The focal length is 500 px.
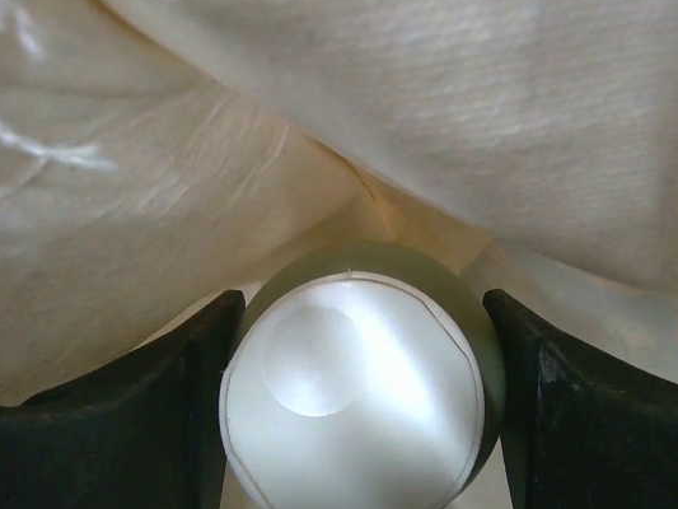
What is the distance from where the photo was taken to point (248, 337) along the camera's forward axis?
0.102m

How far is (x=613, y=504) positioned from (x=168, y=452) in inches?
2.93

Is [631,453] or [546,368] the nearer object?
[631,453]

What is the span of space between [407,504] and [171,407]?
4.9cm

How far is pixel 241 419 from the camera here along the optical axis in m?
0.101

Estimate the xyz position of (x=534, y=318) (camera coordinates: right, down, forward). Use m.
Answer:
(0.045, 0.015, 0.113)

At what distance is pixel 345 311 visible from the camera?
0.099 m

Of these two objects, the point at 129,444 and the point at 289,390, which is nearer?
the point at 129,444

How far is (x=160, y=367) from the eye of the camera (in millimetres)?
91

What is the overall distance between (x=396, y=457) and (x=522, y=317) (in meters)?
0.044

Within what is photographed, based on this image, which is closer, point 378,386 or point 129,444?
point 129,444

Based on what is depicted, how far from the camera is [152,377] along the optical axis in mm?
86

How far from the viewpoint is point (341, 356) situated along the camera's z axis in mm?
99

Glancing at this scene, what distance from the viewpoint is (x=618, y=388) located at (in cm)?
7.5

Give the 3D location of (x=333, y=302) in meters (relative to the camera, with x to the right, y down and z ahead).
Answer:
(-0.001, 0.009, 0.099)

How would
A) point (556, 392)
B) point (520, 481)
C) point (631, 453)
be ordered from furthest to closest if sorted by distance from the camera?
point (520, 481) → point (556, 392) → point (631, 453)

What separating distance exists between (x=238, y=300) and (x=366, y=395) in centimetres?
5.4

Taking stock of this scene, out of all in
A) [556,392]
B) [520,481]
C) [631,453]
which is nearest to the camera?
[631,453]

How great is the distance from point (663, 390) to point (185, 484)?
88 millimetres

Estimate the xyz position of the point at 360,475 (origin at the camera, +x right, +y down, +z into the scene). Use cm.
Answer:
(0.4, 4.3, 9.9)

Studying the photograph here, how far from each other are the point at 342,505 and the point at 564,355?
0.052m

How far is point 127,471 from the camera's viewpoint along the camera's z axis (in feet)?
0.253

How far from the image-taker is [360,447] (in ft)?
0.322
